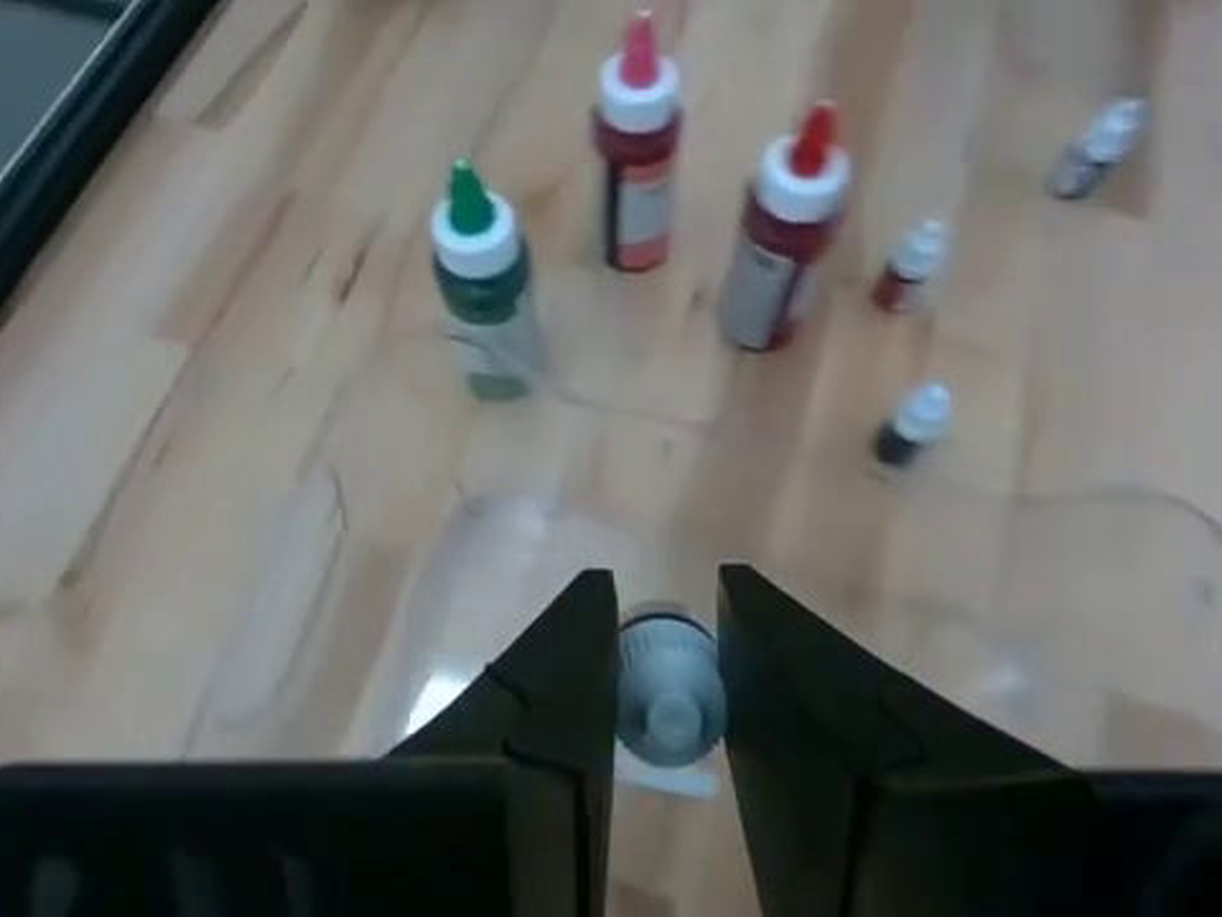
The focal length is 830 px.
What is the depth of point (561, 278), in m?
0.376
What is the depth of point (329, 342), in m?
0.364
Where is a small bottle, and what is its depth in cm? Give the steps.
Pixel: (635, 115)
Opposite edges: (594, 141), (678, 141)
Size in the image = 678 - 594 = 84 px
Physical size ~ 3.2 cm
Distance from the camera = focal length * physical size / size in the image = 830 * 3.2 / 84 = 31.6 cm
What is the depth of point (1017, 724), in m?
0.301
